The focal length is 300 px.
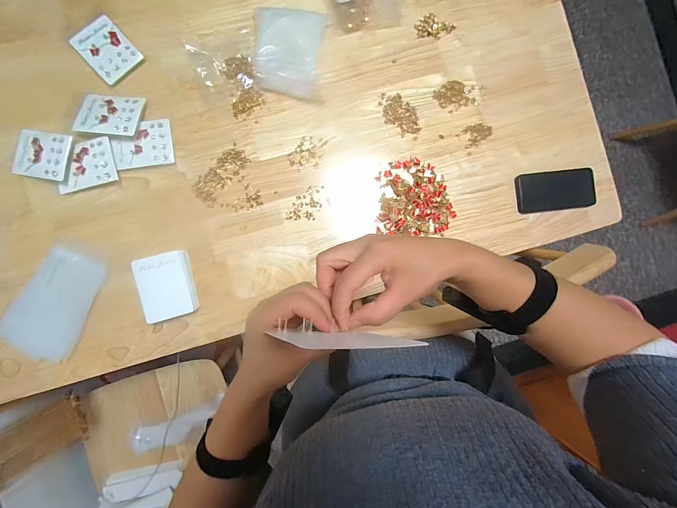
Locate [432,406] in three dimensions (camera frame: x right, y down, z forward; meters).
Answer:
(0.084, 0.136, 0.268)

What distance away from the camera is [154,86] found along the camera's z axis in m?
0.558

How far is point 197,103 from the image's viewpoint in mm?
558

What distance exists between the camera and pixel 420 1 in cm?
58.4

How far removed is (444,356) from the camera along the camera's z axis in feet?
1.373

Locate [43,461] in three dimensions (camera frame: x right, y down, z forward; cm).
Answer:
(-60.3, 42.5, 61.6)

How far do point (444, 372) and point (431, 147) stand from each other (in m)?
0.406

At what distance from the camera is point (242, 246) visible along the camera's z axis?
554mm

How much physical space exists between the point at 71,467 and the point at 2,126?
77.5 cm

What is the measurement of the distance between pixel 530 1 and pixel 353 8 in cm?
35.2

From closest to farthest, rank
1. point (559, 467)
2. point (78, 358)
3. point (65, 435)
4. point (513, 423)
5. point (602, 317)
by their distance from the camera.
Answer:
1. point (559, 467)
2. point (513, 423)
3. point (602, 317)
4. point (78, 358)
5. point (65, 435)

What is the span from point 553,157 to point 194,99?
2.300ft

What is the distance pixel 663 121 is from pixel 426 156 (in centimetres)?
158.1

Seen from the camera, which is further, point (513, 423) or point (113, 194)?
point (113, 194)

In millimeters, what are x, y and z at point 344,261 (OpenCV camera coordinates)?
(5, 6, 261)

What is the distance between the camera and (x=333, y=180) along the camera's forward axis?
56.5 cm

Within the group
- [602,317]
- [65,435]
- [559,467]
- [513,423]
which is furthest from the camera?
[65,435]

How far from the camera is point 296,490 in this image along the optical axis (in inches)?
8.73

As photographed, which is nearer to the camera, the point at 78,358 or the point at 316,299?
the point at 316,299

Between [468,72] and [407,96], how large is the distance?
0.131 metres

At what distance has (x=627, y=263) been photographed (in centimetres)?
140.8

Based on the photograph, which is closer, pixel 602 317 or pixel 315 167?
pixel 602 317

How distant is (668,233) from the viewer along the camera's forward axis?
1.360 meters
